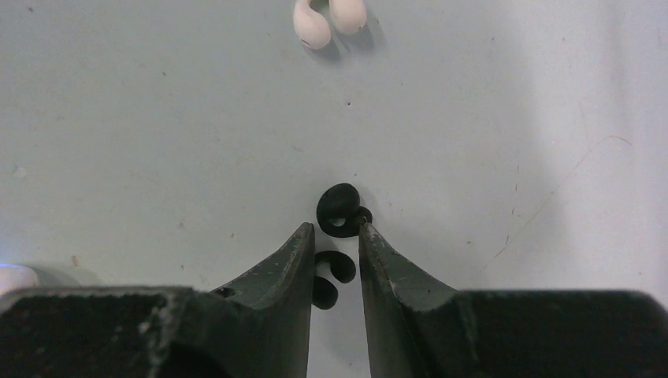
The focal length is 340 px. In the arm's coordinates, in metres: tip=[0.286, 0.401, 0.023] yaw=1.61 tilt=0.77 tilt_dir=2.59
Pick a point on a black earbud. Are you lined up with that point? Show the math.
Black earbud: at (342, 266)
Where the gripper would land if it went straight down: (331, 226)
Error right in the picture ≈ 0.005 m
Error up in the picture ≈ -0.021 m
Picture right, in the arm's axes = (cos(yaw), sin(yaw)) = (cos(1.61), sin(1.61)) = (-0.039, 0.999)
Picture up, in the arm's axes = (-sin(yaw), cos(yaw)) = (-0.999, -0.039)
Move = error right × picture right + error up × picture up = 0.005 × (-0.039, 0.999) + (-0.021) × (-0.999, -0.039) = (0.021, 0.006) m
Target = tip + move = (0.286, 0.401) + (0.021, 0.006) = (0.307, 0.407) m
Length of the move = √(0.021² + 0.006²) = 0.022 m
Lined up (within 0.02 m)? 0.022 ≥ 0.02, so no
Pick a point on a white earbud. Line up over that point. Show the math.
White earbud: at (313, 31)
Where the gripper would land if it went straight down: (331, 226)
Error right in the picture ≈ -0.010 m
Error up in the picture ≈ 0.079 m
Picture right, in the arm's axes = (cos(yaw), sin(yaw)) = (cos(1.61), sin(1.61)) = (-0.039, 0.999)
Picture up, in the arm's axes = (-sin(yaw), cos(yaw)) = (-0.999, -0.039)
Move = error right × picture right + error up × picture up = -0.010 × (-0.039, 0.999) + 0.079 × (-0.999, -0.039) = (-0.079, -0.013) m
Target = tip + move = (0.286, 0.401) + (-0.079, -0.013) = (0.207, 0.388) m
Length of the move = √((-0.079)² + (-0.013)²) = 0.080 m
Lined up before the move (within 0.02 m)? 0.080 ≥ 0.02, so no
